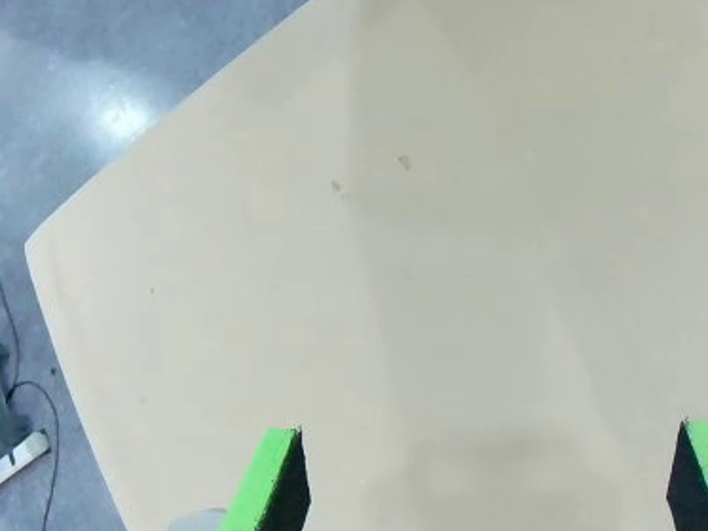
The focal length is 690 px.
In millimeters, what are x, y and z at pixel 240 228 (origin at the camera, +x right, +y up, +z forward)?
(-93, 30, 556)

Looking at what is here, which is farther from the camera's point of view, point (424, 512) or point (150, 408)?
point (150, 408)

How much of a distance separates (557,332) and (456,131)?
0.17 metres

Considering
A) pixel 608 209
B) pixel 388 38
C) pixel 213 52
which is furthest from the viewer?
pixel 213 52

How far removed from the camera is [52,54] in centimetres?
201.8

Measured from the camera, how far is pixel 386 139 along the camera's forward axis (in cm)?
52.0

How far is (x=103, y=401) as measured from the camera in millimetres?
582

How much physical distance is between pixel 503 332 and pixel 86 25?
6.446ft

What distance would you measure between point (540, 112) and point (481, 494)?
27.2 centimetres

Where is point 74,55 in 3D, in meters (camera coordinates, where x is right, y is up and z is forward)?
(-0.886, 0.644, 1.971)

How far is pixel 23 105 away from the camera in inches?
79.88

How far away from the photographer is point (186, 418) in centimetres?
54.6

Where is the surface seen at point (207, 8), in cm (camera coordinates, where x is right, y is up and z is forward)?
(-40.9, 70.4, 177.6)

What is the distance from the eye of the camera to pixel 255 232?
21.67 inches

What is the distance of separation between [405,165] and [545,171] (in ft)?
0.35

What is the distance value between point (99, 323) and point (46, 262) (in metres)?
0.10

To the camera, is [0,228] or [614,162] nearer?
[614,162]

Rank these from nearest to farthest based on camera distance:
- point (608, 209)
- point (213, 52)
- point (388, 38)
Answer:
point (608, 209) → point (388, 38) → point (213, 52)

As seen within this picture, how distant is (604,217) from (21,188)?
1935mm

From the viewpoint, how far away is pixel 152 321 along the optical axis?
576 millimetres

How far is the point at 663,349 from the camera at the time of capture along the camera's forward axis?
41.6 centimetres

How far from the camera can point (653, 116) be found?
17.42 inches
